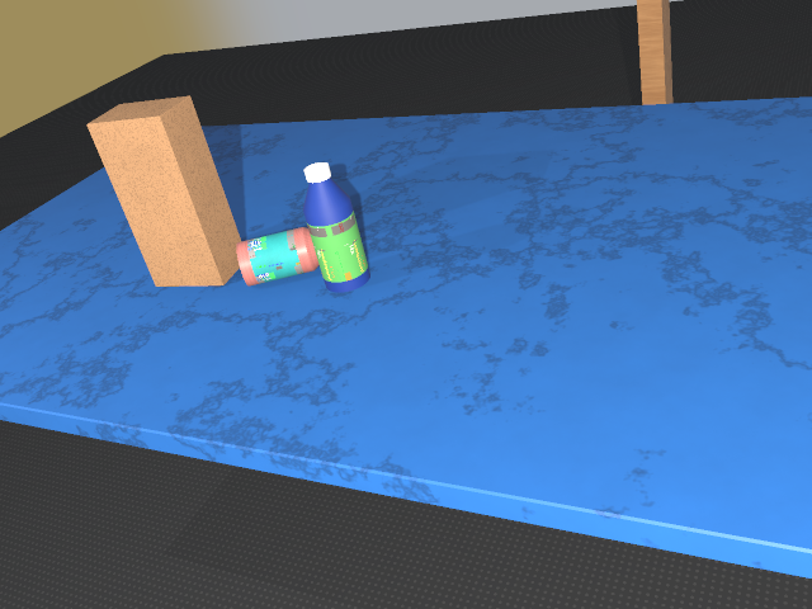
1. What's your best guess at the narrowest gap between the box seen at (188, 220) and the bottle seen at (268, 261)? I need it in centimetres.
Around 2.7 cm.
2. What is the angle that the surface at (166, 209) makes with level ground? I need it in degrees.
Around 90°.
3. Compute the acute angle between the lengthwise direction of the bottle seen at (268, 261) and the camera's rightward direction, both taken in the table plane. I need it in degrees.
Around 7°.
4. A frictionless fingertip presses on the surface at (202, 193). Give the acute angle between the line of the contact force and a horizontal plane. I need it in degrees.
Around 0°.
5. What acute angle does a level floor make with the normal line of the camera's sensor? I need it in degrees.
Around 31°.
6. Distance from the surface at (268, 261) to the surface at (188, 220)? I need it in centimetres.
Around 11.9 cm.
